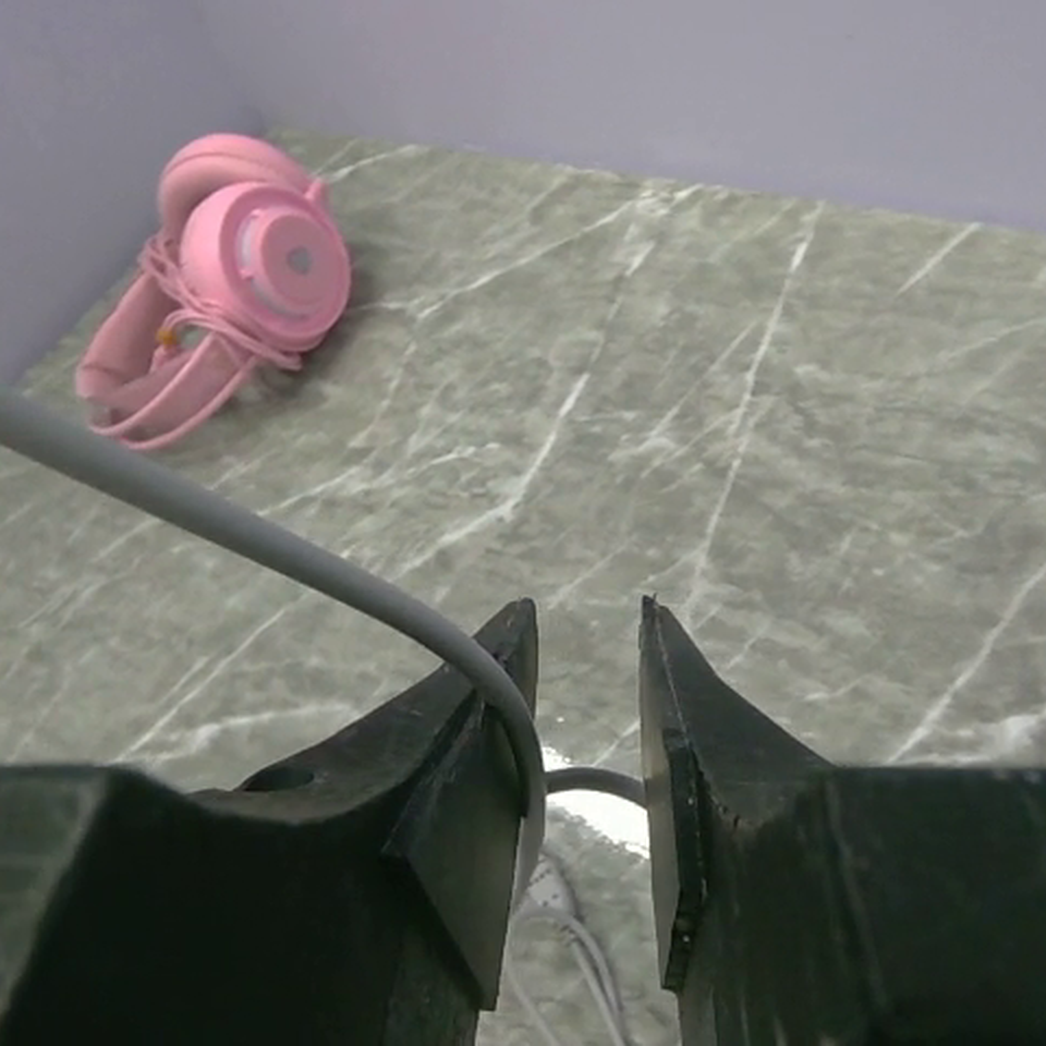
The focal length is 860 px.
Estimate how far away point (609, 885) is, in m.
0.343
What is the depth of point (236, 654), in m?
0.460
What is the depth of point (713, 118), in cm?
52.4
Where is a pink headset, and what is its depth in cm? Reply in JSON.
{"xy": [247, 262], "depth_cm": 51.2}
